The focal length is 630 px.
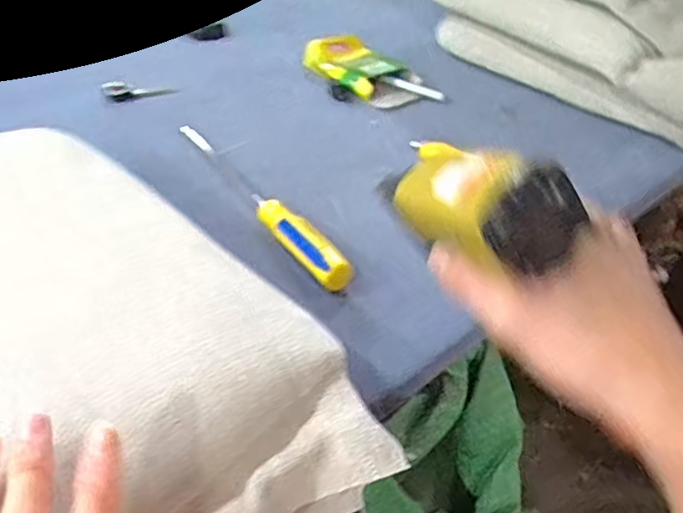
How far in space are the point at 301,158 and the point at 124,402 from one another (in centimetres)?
37.7

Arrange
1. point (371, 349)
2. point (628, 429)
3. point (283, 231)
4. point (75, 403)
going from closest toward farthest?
point (628, 429)
point (75, 403)
point (371, 349)
point (283, 231)

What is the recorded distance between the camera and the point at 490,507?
0.66 m

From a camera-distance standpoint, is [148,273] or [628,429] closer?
[628,429]

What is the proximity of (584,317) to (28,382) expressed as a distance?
0.926ft

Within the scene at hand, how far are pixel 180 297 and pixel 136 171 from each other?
262 mm

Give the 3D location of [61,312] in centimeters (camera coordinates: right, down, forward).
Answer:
(-16.4, 3.3, 36.9)

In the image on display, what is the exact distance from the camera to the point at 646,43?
67.2 cm

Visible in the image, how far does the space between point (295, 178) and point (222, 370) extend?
0.987ft

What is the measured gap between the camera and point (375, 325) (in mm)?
470

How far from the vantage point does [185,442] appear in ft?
1.08

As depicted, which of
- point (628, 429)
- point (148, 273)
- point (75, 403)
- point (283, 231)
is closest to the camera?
point (628, 429)

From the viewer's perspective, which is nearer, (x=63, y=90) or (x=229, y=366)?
(x=229, y=366)

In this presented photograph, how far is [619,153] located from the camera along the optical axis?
2.354 ft

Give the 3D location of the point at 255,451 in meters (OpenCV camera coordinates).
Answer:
(-0.048, 0.108, 0.349)

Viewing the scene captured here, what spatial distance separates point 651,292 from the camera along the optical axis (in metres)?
0.31

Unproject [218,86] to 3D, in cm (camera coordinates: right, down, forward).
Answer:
(-14.9, -20.5, 75.9)

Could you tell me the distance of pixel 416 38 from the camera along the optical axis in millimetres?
917

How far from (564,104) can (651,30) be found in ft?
0.42

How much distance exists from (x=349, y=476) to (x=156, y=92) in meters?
0.54

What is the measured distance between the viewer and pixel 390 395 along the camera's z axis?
0.43 metres

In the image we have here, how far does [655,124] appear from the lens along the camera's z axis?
2.266 ft

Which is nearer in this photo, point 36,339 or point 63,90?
point 36,339
